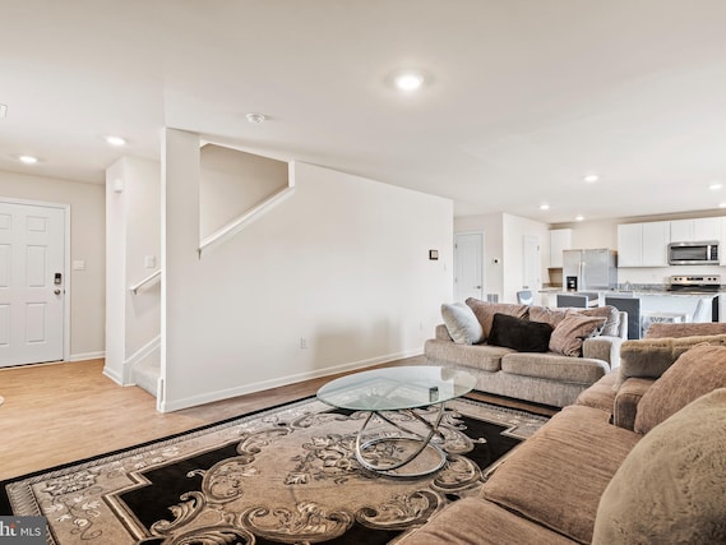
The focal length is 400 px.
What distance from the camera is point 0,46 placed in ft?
7.36

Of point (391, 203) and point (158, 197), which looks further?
point (391, 203)

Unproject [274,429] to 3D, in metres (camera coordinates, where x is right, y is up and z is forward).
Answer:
(-0.66, -1.18, 3.04)

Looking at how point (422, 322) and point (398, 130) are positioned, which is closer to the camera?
point (398, 130)

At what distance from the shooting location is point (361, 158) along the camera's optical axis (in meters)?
4.42

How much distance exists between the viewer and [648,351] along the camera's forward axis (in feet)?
7.20

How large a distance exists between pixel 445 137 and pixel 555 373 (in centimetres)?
233

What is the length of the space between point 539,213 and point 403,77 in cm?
649

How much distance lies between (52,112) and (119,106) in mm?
607

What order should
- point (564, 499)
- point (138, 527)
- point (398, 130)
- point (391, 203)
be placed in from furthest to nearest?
point (391, 203)
point (398, 130)
point (138, 527)
point (564, 499)

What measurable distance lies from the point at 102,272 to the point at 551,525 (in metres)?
6.35

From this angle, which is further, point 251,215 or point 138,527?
point 251,215

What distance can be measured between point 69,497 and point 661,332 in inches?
155

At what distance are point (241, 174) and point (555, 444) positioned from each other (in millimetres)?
4584

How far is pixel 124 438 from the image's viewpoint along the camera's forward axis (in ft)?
9.71

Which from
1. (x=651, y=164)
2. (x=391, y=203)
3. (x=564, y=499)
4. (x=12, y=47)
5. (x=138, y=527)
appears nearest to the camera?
(x=564, y=499)

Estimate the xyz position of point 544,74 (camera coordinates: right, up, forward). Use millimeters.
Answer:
(1151, 1255, 2541)

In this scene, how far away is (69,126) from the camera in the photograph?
352 cm

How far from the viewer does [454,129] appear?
139 inches

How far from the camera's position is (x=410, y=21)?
2008 mm

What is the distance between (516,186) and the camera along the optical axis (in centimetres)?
570

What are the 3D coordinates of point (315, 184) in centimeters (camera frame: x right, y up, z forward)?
(-55, 103, 471)

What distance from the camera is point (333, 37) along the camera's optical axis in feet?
7.07
